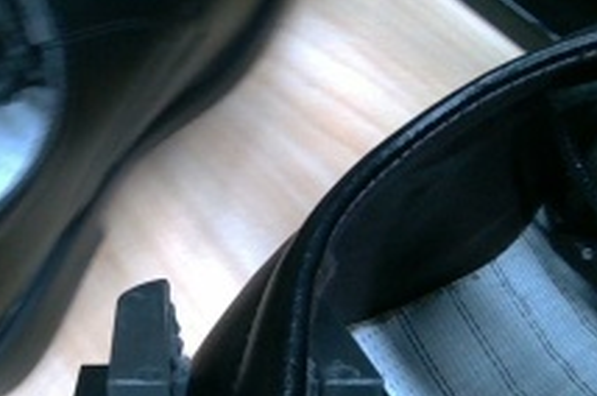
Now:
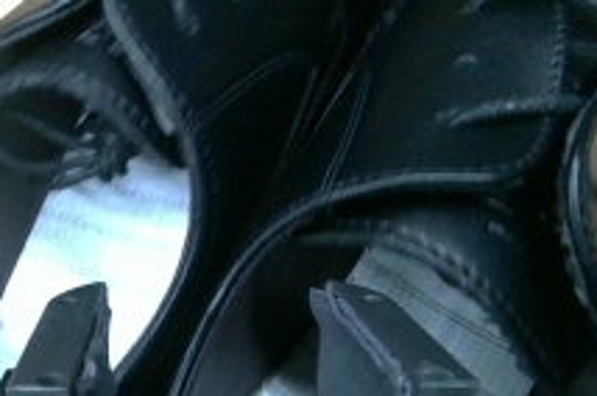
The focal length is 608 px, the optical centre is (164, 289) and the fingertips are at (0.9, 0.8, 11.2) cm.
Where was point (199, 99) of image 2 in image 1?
[72, 23]
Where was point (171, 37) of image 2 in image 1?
out of view
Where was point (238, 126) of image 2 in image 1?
[97, 58]
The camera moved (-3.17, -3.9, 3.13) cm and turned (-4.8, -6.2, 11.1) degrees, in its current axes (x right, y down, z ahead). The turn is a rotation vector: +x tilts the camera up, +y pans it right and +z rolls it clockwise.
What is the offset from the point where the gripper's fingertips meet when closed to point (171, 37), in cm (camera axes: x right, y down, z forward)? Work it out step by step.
In image 1: out of view, so can't triangulate
Depth by eye ≈ 12.7 cm
Right of the camera = (x − centre x) × depth / focal length = (171 − 164) × 12.7 / 608 = 0.1 cm
Down from the camera = (y − centre y) × depth / focal length = (37 − 289) × 12.7 / 608 = -5.3 cm
Offset = (right, down, depth) − fingertips = (0.1, -5.3, 12.7) − (0.9, 0.8, 11.2) = (-0.8, -6.1, 1.5) cm
Would the fingertips close on that exact spot? no
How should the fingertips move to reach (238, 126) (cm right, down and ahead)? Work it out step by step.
In image 1: (97, 58)
Lens distortion: small
Without the rotation = (97, 58) rotated by (4.8, 6.2, -11.1) degrees = (112, 12)
Shift in x = 112 − 238 = -126 px
Pixels from centre = 112 − 164 = -52 px
Depth = (focal length × move right − pixels from centre × move ahead) / shift = (608 × (-3.17) − (-52) × 3.13) / (-126) = (-1927.36 − (-162.76)) / (-126) = -1764.6 / (-126) = 14.0 cm
Right of the camera = (x − centre x) × depth / focal length = (238 − 164) × 14.0 / 608 = 1.7 cm
Down from the camera = (y − centre y) × depth / focal length = (126 − 289) × 14.0 / 608 = -3.8 cm
Offset = (right, down, depth) − fingertips = (1.7, -3.8, 14.0) − (0.9, 0.8, 11.2) = (0.8, -4.6, 2.8) cm
Would the fingertips close on that exact spot? no
